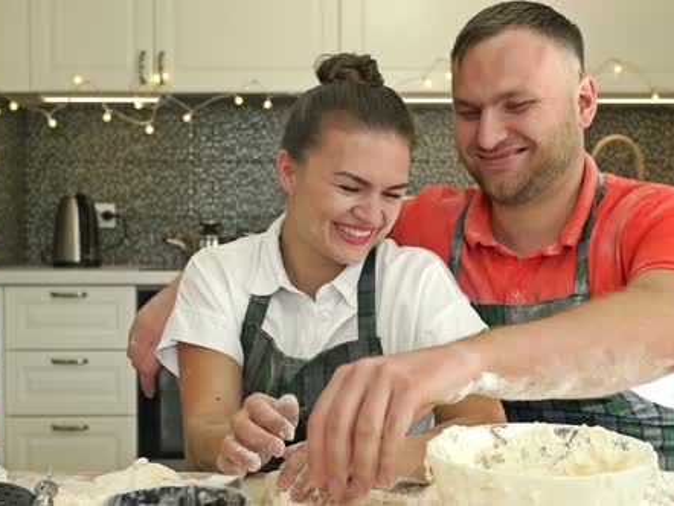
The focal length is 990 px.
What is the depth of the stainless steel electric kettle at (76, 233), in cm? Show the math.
Opposite edges: (76, 192), (76, 266)
Real size ≈ 25.4 cm
Size in pixels = 266 - 192 = 74 px
Depth = focal length × real size / size in pixels = 990 × 25.4 / 74 = 339.8 cm
